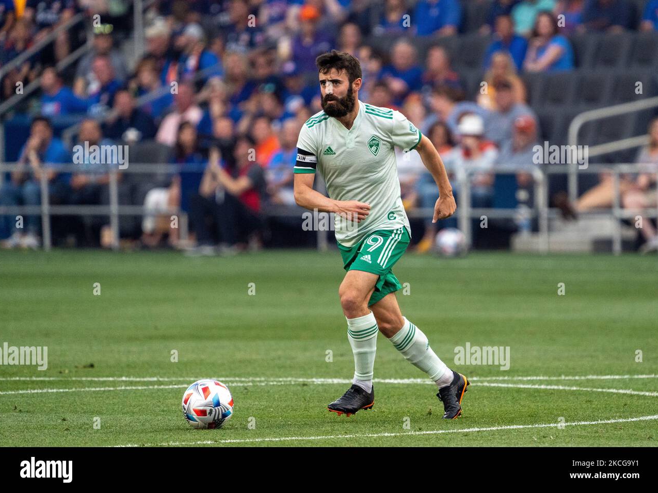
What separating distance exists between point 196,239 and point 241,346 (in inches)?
475

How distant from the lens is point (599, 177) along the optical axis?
75.6 ft

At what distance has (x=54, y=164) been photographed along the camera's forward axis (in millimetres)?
25613

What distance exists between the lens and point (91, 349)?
11884 mm

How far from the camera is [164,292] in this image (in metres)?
17.2

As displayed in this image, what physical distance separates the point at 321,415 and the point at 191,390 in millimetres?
875

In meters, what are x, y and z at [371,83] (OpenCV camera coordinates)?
(0.79, -3.05, 24.59)

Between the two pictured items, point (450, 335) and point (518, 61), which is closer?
point (450, 335)

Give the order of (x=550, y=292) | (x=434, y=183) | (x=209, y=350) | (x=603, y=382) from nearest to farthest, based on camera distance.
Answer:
(x=603, y=382) < (x=209, y=350) < (x=550, y=292) < (x=434, y=183)

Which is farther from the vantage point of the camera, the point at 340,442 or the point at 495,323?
the point at 495,323

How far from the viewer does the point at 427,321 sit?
14.0 m

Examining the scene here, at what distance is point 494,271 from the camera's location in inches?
785

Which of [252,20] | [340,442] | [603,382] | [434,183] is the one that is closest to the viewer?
[340,442]

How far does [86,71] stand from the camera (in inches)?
1196

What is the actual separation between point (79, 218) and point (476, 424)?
18894mm

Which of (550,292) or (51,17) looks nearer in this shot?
(550,292)

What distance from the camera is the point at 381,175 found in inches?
333

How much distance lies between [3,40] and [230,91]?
6419mm

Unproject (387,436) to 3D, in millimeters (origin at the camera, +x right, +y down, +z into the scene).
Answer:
(332, 1069, 7410)

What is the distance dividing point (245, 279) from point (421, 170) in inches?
224

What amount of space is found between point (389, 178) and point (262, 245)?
54.6 feet

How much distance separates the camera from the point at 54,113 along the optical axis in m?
29.3
